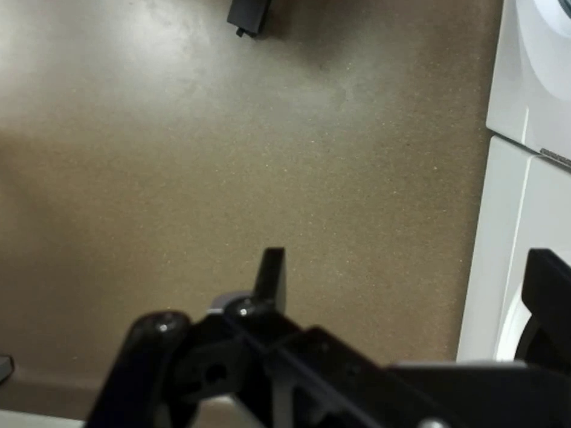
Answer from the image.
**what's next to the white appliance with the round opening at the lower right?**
another white appliance is right next to it, along the right side.

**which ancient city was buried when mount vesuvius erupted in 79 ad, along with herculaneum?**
pompeii

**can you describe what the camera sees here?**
it's a view over a mostly empty, brownish speckled floor with some light reflecting off it. white appliances with rounded fronts line the right side, and a black object pokes in at the top. black gripper parts fill much of the bottom edge.

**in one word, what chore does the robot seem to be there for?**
laundry

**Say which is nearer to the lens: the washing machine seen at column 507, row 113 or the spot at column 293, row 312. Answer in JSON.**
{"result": "washing machine seen at column 507, row 113"}

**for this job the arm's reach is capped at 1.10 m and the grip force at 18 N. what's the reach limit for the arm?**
the arm's reach is limited to 1.10 m.

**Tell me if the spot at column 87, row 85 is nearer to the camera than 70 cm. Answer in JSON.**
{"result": false}

